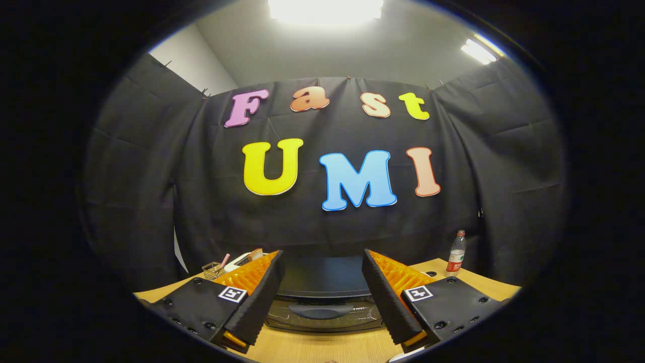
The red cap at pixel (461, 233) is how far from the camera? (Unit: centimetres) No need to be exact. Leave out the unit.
44
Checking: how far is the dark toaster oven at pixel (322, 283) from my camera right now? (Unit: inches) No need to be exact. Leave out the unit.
12
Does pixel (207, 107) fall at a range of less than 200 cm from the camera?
yes
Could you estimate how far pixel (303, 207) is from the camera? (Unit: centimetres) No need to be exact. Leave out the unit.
74
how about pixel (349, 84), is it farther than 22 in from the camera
yes
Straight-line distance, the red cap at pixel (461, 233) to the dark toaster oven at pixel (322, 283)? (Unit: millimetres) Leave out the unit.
525
